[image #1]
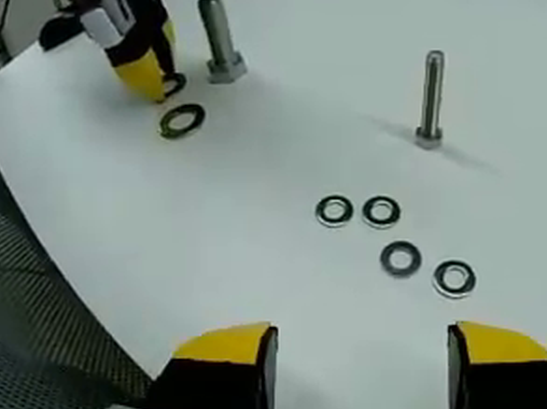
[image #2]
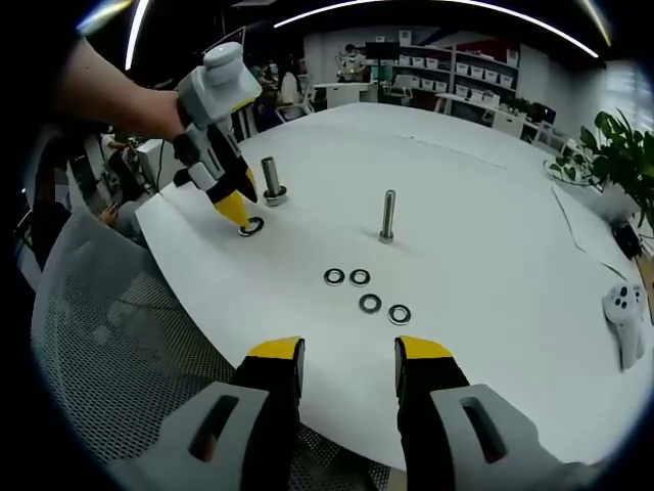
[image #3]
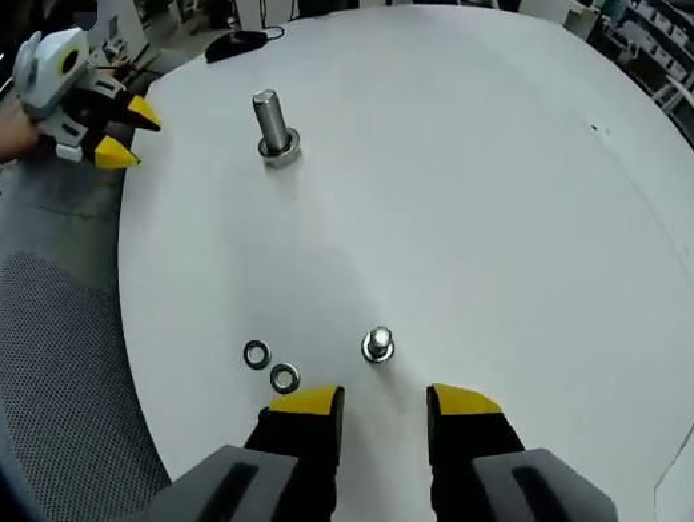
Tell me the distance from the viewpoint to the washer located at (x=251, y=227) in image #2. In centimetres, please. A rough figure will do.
27 cm
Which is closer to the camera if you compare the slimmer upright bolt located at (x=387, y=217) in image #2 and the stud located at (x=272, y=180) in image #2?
The slimmer upright bolt
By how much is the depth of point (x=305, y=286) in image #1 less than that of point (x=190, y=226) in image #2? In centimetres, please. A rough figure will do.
10 cm
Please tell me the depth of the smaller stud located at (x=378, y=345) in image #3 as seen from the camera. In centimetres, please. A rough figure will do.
16 cm
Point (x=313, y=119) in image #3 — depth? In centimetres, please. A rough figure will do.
26 cm
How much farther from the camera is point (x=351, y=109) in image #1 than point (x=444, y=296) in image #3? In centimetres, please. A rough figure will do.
8 cm
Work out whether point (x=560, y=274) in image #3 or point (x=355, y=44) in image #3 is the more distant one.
Point (x=355, y=44) in image #3
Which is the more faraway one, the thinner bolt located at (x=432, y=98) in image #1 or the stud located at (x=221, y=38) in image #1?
The stud
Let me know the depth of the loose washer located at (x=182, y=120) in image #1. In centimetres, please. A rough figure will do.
28 cm
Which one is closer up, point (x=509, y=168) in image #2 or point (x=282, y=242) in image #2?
Point (x=282, y=242) in image #2
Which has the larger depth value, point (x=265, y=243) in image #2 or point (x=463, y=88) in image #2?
Point (x=463, y=88) in image #2
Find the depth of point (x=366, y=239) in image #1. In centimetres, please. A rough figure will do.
19 cm
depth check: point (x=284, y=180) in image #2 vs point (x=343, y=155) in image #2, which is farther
Point (x=343, y=155) in image #2
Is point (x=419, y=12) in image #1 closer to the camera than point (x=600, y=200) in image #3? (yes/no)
No
